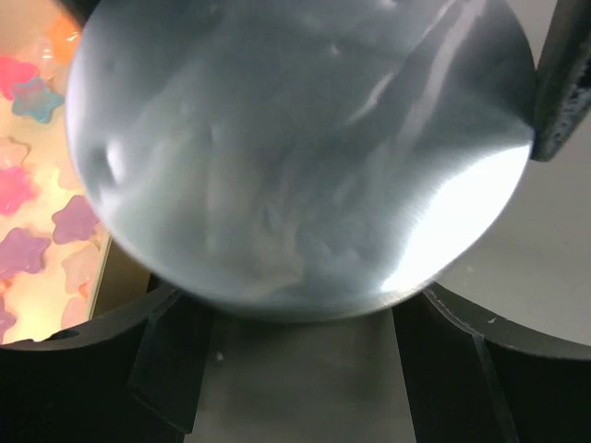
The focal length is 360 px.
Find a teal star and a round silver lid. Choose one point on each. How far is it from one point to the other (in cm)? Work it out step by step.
Teal star: at (35, 101), depth ≈ 16.3 cm
Round silver lid: at (298, 157), depth ≈ 6.1 cm
Gap in the image plane ≈ 12.9 cm
Depth gap = 16.3 - 6.1 = 10.2 cm
Straight-line distance = sqrt(gap in the image plane^2 + depth gap^2) = sqrt(12.9^2 + 10.2^2) = 16.4 cm
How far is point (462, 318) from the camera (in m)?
0.085
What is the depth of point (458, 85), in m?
0.063
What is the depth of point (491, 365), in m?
0.064
